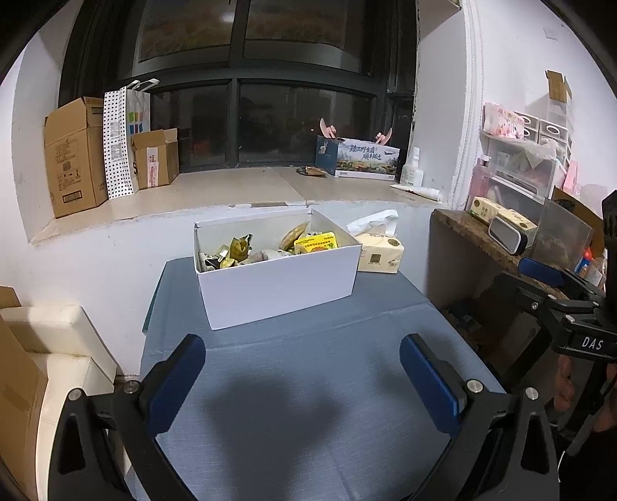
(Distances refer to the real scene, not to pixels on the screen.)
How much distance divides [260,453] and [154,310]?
341 millimetres

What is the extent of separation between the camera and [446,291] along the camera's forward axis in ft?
3.440

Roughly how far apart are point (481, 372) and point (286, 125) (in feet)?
3.739

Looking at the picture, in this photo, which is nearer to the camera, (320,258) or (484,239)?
(320,258)

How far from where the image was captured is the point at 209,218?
1.771 ft

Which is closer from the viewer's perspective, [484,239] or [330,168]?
[484,239]

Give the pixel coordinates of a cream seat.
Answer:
[50, 347]

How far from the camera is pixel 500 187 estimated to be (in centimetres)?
65.6

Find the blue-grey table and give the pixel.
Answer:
(309, 385)

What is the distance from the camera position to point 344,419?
0.264 m

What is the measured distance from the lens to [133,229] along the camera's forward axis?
48.1 cm

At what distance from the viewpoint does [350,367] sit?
0.340 m

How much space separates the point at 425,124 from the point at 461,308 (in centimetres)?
102.6

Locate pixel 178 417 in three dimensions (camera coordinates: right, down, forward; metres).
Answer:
(-0.168, 0.203, 0.237)

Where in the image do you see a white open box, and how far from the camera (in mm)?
(278, 287), 387 mm

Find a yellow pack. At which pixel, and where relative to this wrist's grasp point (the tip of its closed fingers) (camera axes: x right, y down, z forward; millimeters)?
(316,244), offset (26, -82, 362)

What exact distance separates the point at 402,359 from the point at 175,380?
0.345ft

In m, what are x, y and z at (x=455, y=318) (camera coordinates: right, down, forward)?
(0.826, 0.281, 1.084)

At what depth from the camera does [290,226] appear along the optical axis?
57.1 cm

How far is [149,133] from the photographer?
0.587 meters

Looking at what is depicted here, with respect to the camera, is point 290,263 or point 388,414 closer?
point 388,414
